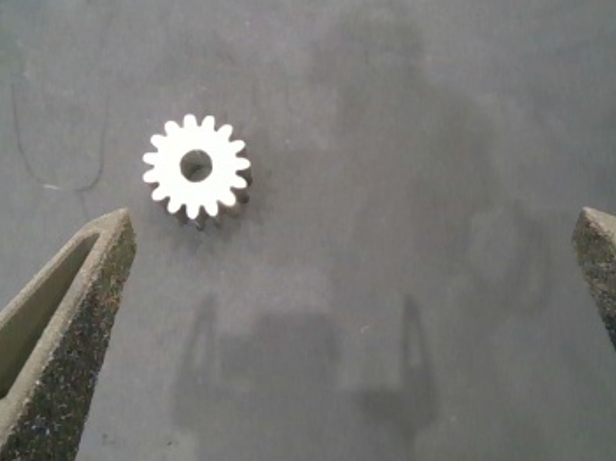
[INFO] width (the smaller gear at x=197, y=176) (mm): 47
